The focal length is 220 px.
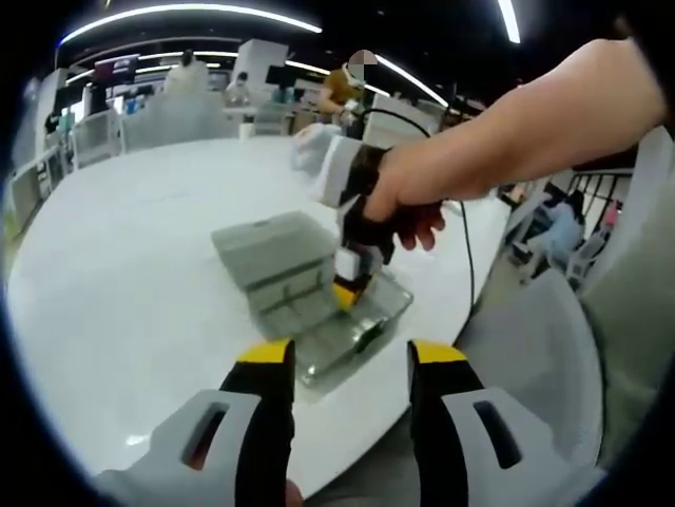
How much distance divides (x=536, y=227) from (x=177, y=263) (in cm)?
321.3

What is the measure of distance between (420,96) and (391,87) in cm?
68.9

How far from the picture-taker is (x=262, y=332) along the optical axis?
22.3 centimetres

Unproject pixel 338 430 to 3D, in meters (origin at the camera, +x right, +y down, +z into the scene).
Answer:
(-0.008, 0.170, 0.154)

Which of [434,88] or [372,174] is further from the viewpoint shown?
[434,88]

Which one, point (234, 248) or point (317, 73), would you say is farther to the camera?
point (317, 73)

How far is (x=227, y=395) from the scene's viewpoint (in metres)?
0.058

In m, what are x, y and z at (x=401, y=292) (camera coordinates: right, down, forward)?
(0.067, 0.058, 0.269)

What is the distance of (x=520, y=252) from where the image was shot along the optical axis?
2.267 meters

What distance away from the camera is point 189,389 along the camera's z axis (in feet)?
0.458

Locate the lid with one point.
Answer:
[276, 251]

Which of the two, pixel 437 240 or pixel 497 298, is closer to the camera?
pixel 437 240

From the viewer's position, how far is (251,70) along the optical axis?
290.7cm

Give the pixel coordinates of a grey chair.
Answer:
(533,354)

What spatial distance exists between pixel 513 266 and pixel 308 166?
3.087 metres

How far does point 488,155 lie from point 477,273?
39.0cm

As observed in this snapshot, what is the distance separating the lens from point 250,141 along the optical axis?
3.060 ft

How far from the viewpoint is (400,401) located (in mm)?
190

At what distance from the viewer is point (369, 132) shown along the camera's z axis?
1.122 metres

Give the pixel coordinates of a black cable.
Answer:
(468, 249)

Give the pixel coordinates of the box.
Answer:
(348, 333)
